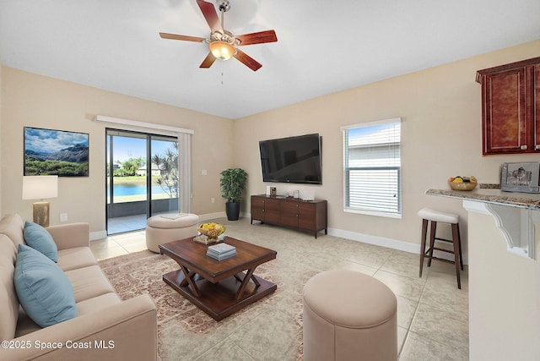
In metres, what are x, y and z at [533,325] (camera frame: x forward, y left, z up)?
(0.86, -1.05, -0.58)

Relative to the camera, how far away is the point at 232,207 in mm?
5527

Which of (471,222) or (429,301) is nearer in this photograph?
(471,222)

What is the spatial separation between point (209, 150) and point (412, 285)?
497 centimetres

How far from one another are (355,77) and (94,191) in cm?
499

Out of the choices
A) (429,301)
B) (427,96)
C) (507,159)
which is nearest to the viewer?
(429,301)

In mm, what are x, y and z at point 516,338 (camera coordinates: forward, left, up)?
(928, -1058, -677)

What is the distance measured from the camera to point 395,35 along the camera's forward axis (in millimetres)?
2459

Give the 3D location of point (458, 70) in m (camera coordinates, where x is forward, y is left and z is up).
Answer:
(2.92, -2.55, 1.48)

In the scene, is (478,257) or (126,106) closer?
(478,257)

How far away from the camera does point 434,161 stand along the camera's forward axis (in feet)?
10.3

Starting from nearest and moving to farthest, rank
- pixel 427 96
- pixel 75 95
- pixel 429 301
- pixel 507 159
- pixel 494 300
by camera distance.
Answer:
pixel 494 300 < pixel 429 301 < pixel 507 159 < pixel 427 96 < pixel 75 95

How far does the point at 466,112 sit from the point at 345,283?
303 cm

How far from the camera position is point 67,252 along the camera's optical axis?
2.21 meters

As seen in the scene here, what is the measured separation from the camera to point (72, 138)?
146 inches

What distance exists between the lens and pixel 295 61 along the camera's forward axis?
3.06 m

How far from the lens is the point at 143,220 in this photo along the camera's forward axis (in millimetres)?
4773

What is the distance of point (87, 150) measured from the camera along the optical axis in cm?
386

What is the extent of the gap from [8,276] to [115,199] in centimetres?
385

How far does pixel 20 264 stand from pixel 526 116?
168 inches

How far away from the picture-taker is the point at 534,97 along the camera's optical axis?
220cm

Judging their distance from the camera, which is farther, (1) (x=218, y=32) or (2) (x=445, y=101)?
(2) (x=445, y=101)

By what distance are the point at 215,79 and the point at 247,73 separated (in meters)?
0.62
